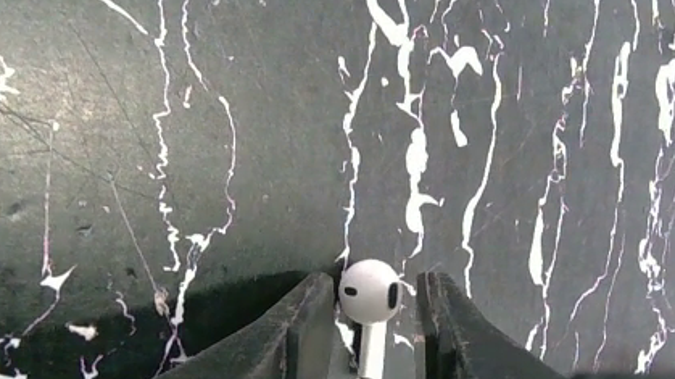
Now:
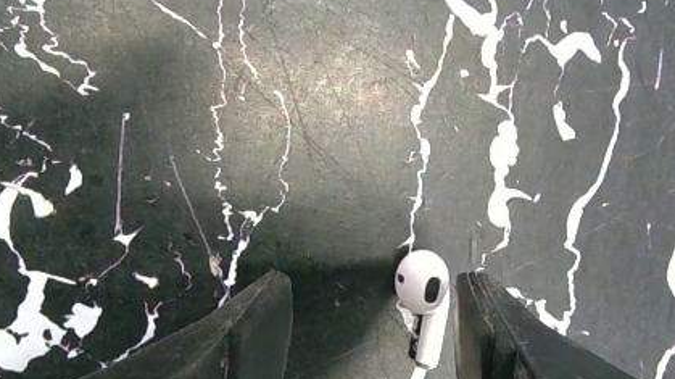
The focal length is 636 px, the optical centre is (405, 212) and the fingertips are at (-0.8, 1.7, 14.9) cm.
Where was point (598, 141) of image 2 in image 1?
[482, 146]
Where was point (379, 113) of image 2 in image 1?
[316, 122]
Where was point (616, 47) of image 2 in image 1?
[491, 61]
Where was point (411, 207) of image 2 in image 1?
[345, 218]
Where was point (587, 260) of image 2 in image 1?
[477, 257]
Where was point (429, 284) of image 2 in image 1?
[390, 290]
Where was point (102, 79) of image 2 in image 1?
[23, 79]
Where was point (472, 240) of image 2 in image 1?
[394, 248]
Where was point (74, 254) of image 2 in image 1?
out of view
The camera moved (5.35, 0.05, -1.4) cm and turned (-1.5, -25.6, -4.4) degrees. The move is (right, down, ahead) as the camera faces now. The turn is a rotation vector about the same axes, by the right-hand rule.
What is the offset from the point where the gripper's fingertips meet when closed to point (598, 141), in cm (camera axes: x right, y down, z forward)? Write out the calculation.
Match in image 1: (482, 146)
Lens distortion: small
With the camera's turn undone = (482, 146) rotated by (1.5, 25.6, 4.4) degrees = (818, 135)
Shift in x = 818 - 598 = 220 px
Pixels from centre = 818 - 405 = 413 px
Depth = (focal length * move right - pixels from centre * move ahead) / shift = (636 * 5.35 - 413 * (-1.4)) / 220 = (3402.6 - (-578.2)) / 220 = 3980.8 / 220 = 18.1 cm
Right of the camera = (x - centre x) * depth / focal length = (598 - 405) * 18.1 / 636 = 5.5 cm
Down from the camera = (y - centre y) * depth / focal length = (141 - 212) * 18.1 / 636 = -2.0 cm
From the fingertips = (right, down, depth) - fingertips = (5.5, -2.0, 18.1) - (-0.8, 1.7, 14.9) = (6.3, -3.7, 3.2) cm
If I closed now, would that point be between the fingertips? no
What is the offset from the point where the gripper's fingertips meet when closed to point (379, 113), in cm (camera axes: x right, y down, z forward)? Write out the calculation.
Match in image 1: (316, 122)
Lens distortion: small
With the camera's turn undone = (316, 122) rotated by (1.5, 25.6, 4.4) degrees = (616, 105)
Shift in x = 616 - 379 = 237 px
Pixels from centre = 616 - 405 = 211 px
Depth = (focal length * move right - pixels from centre * move ahead) / shift = (636 * 5.35 - 211 * (-1.4)) / 237 = (3402.6 - (-295.4)) / 237 = 3698 / 237 = 15.6 cm
Right of the camera = (x - centre x) * depth / focal length = (379 - 405) * 15.6 / 636 = -0.6 cm
Down from the camera = (y - centre y) * depth / focal length = (113 - 212) * 15.6 / 636 = -2.4 cm
From the fingertips = (right, down, depth) - fingertips = (-0.6, -2.4, 15.6) - (-0.8, 1.7, 14.9) = (0.2, -4.1, 0.7) cm
If I closed now, would that point be between the fingertips? no
